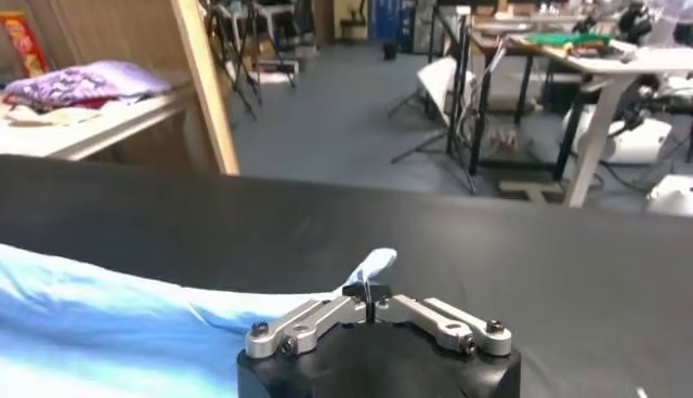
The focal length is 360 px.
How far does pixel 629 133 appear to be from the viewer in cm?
216.6

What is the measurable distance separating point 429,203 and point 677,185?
1657mm

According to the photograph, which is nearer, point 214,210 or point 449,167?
point 214,210

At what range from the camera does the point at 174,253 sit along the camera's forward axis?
395 millimetres

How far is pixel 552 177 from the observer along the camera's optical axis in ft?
6.93

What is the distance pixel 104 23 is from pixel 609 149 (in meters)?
2.68

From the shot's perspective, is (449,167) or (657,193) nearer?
(657,193)

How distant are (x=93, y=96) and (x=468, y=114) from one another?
7.033 ft

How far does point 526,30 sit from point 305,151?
1631mm

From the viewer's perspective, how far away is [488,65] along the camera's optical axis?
1846mm

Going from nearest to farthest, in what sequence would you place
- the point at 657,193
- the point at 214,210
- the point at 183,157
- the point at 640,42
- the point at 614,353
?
the point at 614,353 → the point at 214,210 → the point at 183,157 → the point at 657,193 → the point at 640,42

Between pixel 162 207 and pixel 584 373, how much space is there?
0.49 meters

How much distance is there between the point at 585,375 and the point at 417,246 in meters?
0.18

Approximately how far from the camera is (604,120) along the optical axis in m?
1.29

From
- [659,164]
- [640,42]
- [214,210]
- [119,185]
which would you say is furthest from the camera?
[659,164]

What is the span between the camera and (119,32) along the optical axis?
1262 millimetres

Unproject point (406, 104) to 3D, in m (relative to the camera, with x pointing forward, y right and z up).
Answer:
(3.495, 0.565, 0.983)

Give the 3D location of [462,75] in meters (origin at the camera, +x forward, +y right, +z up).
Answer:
(2.066, 0.662, 0.753)

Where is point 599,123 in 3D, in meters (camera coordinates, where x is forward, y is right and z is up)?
(1.305, 0.925, 0.299)

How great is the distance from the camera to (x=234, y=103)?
3.71 m

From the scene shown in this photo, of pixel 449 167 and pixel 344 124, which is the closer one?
pixel 449 167

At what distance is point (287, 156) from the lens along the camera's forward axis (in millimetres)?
2597

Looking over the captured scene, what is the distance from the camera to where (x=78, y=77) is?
846 millimetres
